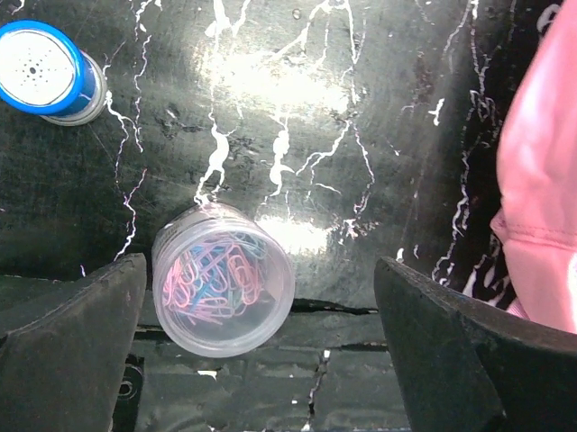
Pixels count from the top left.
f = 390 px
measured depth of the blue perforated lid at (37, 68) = 11.4 cm.
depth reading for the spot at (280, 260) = 17.0 cm.
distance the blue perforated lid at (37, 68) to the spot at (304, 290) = 17.3 cm.
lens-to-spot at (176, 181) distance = 19.6 cm.
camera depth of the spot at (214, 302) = 17.3 cm.
